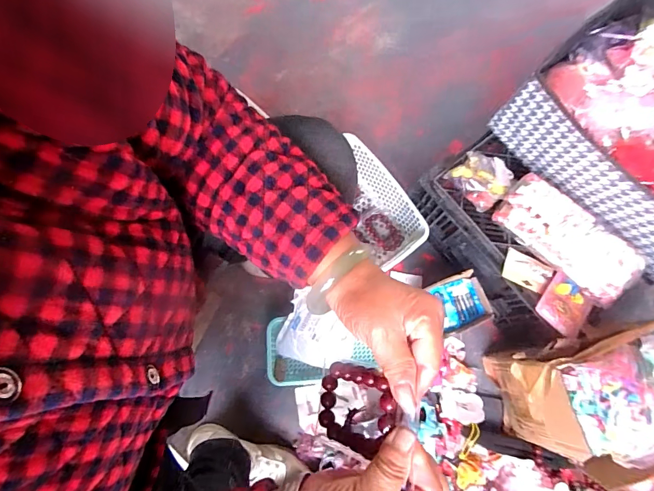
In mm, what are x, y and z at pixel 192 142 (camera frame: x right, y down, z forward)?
(-106, -81, 296)

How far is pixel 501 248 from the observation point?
2.230 feet

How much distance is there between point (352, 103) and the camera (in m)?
1.026

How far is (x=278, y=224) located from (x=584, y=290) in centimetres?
59.3

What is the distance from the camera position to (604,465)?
532mm

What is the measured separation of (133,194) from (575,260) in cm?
64.7

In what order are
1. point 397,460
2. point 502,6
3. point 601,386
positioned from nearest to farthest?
point 397,460
point 601,386
point 502,6

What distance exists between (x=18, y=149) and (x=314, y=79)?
982 mm

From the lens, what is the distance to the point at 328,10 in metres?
1.044

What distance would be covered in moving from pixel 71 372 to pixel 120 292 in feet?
0.160

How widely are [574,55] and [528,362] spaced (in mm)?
510

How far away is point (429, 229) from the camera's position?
78.1 centimetres

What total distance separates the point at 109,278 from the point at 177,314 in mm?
77

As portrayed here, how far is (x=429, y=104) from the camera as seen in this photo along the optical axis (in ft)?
3.265

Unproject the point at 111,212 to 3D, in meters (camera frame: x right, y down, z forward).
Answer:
(-0.130, -0.020, 0.226)

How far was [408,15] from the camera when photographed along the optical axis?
1038 millimetres

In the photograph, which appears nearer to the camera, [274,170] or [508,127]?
[274,170]

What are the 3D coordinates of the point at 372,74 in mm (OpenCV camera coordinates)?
(124, -464, 1017)

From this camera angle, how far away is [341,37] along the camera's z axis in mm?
1013

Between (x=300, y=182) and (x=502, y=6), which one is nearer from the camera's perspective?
(x=300, y=182)

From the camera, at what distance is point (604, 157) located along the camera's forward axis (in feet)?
1.779

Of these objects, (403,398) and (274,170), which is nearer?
(403,398)

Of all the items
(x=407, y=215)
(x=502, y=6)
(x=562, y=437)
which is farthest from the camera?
(x=502, y=6)
